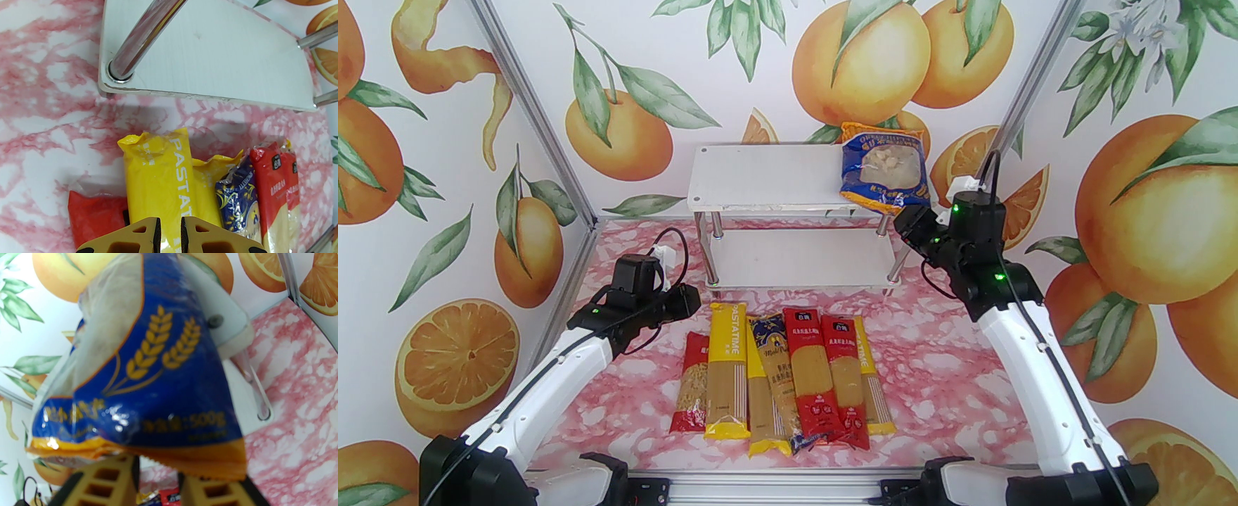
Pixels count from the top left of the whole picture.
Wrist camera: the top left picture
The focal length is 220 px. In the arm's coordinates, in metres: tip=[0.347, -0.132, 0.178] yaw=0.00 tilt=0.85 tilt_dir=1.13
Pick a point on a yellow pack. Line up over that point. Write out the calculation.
Yellow pack: pixel (159, 171)
Spot straight below the gripper: (95, 192)
Offset right in the picture ≈ 0.050 m
Offset up in the picture ≈ 0.026 m
Picture right, in the arm's axes = (cos(yaw), sin(yaw)) = (cos(0.00), sin(0.00)) = (1.000, 0.000)
Picture up, in the arm's axes = (-sin(yaw), cos(yaw)) = (0.000, 1.000)
Move = offset right × picture right + offset up × picture up = 0.050 × (1.000, 0.000) + 0.026 × (0.000, 1.000) = (0.050, 0.026) m
Goal = tip + move = (0.347, -0.132) + (0.050, 0.026) = (0.397, -0.106) m
Distance to move = √(0.050² + 0.026²) = 0.056 m
Already lined up (within 0.02 m)? 0.056 ≥ 0.02, so no
